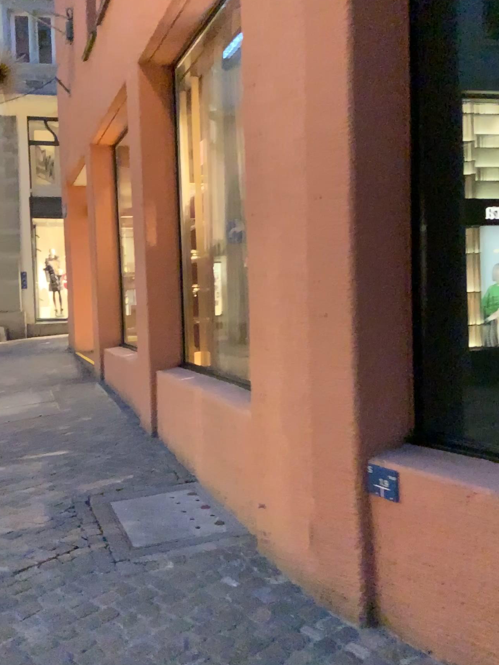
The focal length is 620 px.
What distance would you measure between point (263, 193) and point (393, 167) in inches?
26.2

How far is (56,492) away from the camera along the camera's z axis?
4012 millimetres

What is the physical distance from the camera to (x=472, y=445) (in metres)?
2.24

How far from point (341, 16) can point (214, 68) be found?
2704 millimetres

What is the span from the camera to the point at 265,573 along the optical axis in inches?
111

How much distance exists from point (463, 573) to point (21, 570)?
2067 millimetres

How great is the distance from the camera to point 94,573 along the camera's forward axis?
2.91 m

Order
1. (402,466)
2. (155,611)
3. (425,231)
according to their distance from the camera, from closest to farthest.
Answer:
(402,466) → (425,231) → (155,611)

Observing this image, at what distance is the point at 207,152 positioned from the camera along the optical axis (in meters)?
4.91

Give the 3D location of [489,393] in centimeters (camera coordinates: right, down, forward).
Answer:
(87, 22, 221)

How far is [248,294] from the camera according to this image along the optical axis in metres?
2.99

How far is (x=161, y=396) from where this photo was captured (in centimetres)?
501

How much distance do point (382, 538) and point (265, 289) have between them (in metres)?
1.19

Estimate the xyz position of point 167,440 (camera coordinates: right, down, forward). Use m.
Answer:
(-0.65, 0.85, 4.90)

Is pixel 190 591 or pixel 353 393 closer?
pixel 353 393

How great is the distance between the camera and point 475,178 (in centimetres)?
219

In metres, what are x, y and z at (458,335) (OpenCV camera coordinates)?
(0.79, 0.01, 2.32)

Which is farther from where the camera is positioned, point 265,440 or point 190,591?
point 265,440

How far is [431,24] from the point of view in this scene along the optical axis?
2.29 m

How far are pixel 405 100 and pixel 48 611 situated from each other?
2.55m

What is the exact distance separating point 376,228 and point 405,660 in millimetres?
1537

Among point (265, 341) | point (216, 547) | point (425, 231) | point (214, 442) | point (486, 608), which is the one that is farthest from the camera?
point (214, 442)

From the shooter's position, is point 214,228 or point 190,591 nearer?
point 190,591
